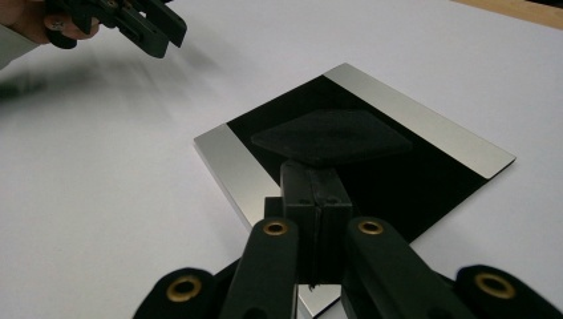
Q: distance camera pixel (238, 23)
(Unit: centimetres) Just the number.
A: 36.5
Q: distance camera pixel (517, 88)
(Unit: centimetres) Just the number.
A: 22.9
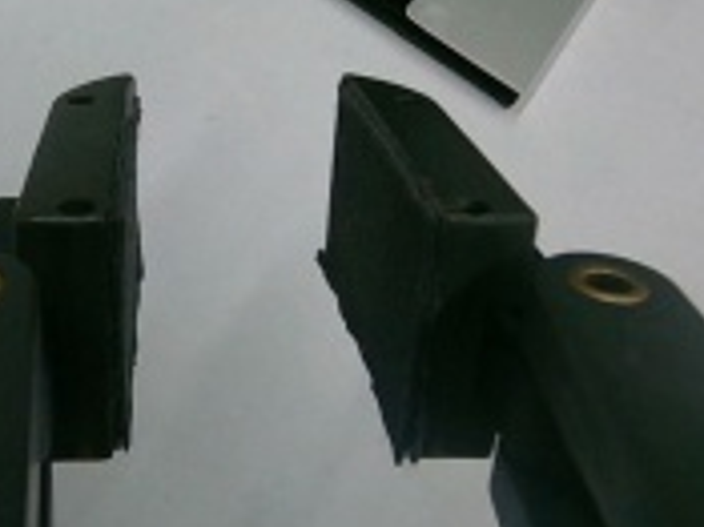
Q: distance camera pixel (251, 22)
(Unit: centimetres) Just the number.
A: 17.6
Q: distance camera pixel (223, 22)
(Unit: centimetres) Just the number.
A: 17.4
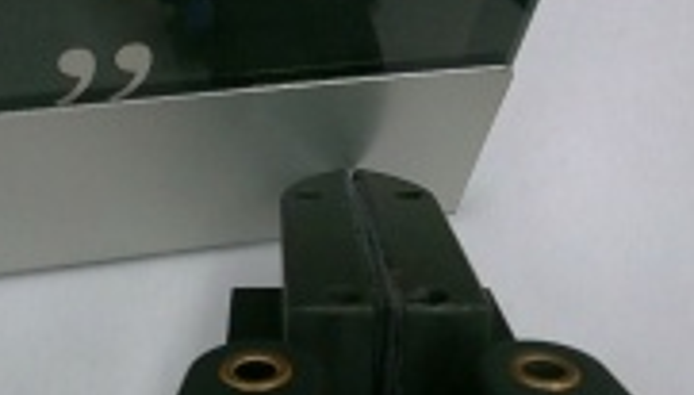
Q: distance camera pixel (262, 70)
(Unit: centimetres) Just the number.
A: 8.5
Q: distance camera pixel (197, 316)
(Unit: centimetres) Just the number.
A: 10.0
